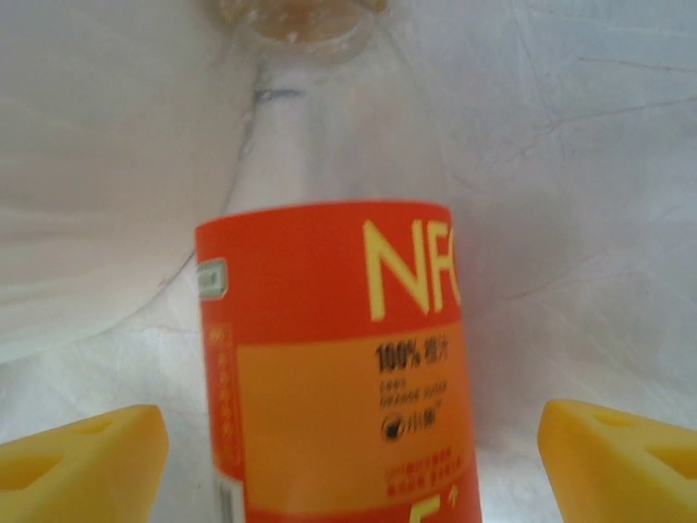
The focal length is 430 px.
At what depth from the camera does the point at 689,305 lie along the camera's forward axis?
0.10 meters

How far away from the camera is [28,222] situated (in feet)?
0.28

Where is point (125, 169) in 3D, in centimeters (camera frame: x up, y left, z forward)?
(2.2, 5.2, 10.2)

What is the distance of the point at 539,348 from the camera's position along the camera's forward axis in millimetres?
112

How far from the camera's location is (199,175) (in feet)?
0.41

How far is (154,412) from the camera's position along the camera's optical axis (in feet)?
0.29

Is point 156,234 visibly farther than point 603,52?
Yes

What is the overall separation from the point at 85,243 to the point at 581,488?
0.389 ft

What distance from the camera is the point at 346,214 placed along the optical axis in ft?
0.24

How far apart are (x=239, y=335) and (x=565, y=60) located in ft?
0.34

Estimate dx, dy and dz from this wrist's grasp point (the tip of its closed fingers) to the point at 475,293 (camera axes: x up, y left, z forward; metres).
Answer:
(0.027, -0.035, 0.024)

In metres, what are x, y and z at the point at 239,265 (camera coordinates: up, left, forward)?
(0.000, 0.018, 0.075)

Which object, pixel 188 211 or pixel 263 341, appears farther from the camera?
pixel 188 211

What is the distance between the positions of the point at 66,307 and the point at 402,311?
95 millimetres

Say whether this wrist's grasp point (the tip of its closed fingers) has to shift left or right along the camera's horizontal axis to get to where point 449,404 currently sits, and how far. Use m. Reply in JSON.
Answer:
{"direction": "right", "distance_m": 0.018}

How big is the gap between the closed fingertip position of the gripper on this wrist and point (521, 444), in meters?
0.05

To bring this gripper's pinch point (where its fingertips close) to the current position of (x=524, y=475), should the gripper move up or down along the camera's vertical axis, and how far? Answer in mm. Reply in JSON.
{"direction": "down", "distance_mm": 23}

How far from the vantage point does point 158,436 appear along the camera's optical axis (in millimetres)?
89

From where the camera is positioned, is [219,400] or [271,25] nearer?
[219,400]

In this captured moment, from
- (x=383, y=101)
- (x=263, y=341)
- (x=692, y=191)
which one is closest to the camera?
(x=263, y=341)

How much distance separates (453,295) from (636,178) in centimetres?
5.7

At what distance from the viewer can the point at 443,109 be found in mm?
117

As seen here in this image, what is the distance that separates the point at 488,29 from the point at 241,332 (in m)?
0.10

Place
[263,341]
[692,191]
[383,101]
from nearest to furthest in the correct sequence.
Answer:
[263,341], [692,191], [383,101]

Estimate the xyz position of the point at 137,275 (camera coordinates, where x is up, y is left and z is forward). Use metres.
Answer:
(-0.004, 0.063, 0.130)

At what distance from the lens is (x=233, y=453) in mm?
77

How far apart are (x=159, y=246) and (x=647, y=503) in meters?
0.13
